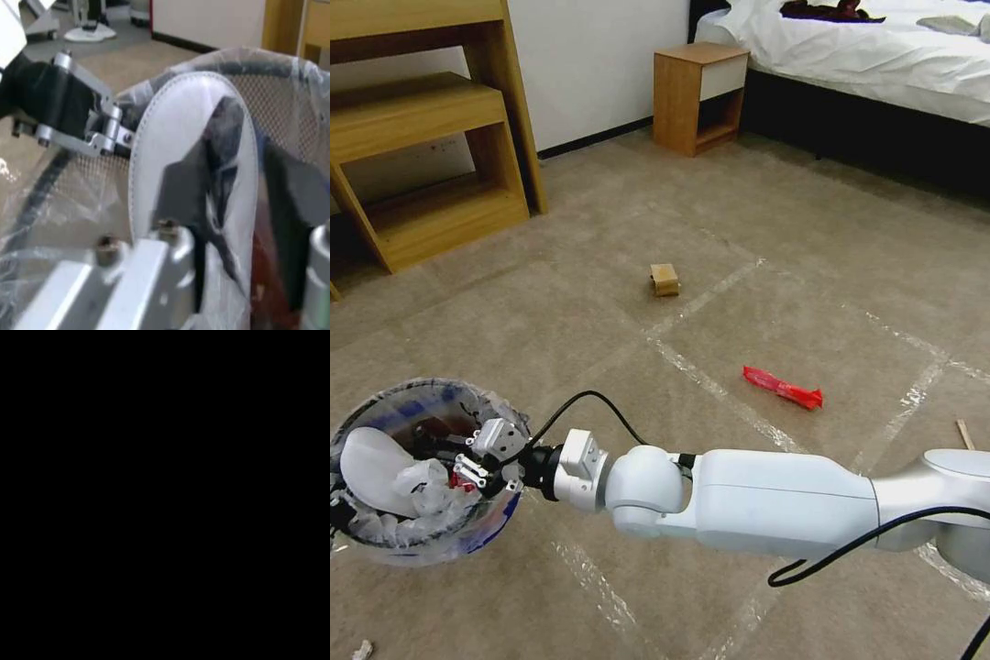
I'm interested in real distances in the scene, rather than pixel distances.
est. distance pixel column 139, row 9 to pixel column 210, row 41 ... 0.87 m
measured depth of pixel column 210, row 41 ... 1.96 m
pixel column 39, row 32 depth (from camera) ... 2.19 m
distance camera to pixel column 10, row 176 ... 1.00 m
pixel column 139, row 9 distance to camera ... 2.59 m
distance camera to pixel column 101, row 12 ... 2.48 m
